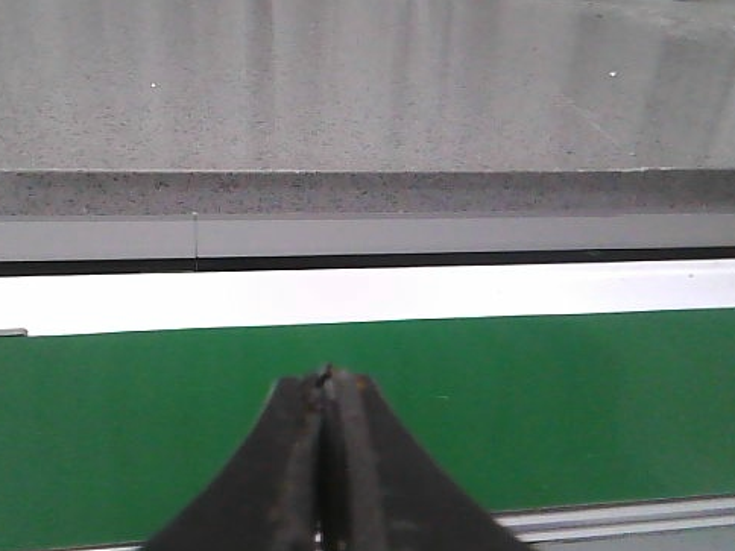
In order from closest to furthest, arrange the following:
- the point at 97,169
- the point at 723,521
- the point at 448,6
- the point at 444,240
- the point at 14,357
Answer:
the point at 723,521 < the point at 14,357 < the point at 97,169 < the point at 444,240 < the point at 448,6

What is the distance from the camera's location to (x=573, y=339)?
47.6 cm

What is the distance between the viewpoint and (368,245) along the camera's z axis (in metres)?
0.647

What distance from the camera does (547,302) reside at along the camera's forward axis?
63.2cm

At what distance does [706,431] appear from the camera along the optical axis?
1.367ft

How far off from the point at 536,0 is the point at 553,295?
0.685 m

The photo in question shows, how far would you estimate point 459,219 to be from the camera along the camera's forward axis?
0.647 metres

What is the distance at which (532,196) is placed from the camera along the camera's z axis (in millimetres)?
635

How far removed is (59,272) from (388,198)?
27.8 cm

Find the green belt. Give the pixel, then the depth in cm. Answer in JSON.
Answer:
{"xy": [184, 418], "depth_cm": 38.6}

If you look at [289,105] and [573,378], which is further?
[289,105]

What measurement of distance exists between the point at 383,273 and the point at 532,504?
0.308 meters

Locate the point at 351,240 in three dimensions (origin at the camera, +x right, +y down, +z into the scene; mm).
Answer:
(-14, -30, 640)

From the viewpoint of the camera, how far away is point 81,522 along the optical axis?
0.327 meters

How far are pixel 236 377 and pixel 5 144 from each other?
0.306 m

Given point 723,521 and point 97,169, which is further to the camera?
point 97,169

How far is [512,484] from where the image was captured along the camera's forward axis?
371 mm

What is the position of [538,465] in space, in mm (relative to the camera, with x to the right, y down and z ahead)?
(85, 95, 384)
